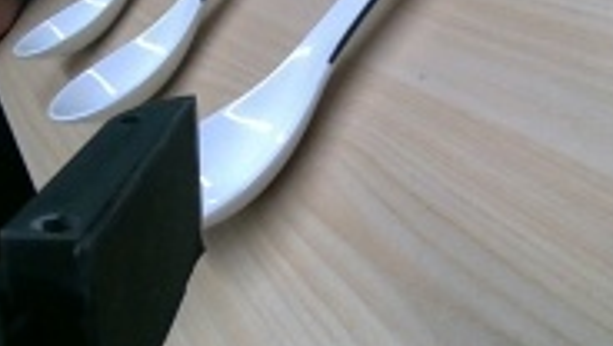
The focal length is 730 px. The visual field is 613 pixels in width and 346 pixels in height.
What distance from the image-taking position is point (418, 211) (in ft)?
0.508

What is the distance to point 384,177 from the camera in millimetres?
167

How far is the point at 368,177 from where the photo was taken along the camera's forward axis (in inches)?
6.74

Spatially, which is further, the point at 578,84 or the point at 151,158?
the point at 578,84

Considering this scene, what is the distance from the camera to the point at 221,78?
0.245m

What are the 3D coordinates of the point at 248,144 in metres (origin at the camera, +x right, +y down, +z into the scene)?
(-0.015, -0.008, 0.190)

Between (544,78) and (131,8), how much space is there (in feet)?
0.792

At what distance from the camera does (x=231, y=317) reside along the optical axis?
0.582 ft

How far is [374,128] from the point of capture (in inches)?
7.03

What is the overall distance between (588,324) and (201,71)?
17.4 cm

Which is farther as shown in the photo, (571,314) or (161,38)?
(161,38)

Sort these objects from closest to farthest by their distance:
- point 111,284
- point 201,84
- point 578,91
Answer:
point 111,284 < point 578,91 < point 201,84

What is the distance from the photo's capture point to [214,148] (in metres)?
0.195

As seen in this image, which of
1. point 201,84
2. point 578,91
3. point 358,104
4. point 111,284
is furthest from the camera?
point 201,84

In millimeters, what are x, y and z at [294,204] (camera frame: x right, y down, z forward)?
(-3, 8, 184)

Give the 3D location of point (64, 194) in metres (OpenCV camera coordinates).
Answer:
(-0.024, 0.002, 0.076)

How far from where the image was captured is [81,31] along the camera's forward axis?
333 millimetres

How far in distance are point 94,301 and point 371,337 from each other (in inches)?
3.37

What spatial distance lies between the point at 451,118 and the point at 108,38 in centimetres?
22.3

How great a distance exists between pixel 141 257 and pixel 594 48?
106 millimetres

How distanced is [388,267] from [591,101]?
0.175 feet

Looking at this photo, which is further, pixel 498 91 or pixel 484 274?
pixel 498 91

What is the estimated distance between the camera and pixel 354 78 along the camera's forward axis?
0.195m
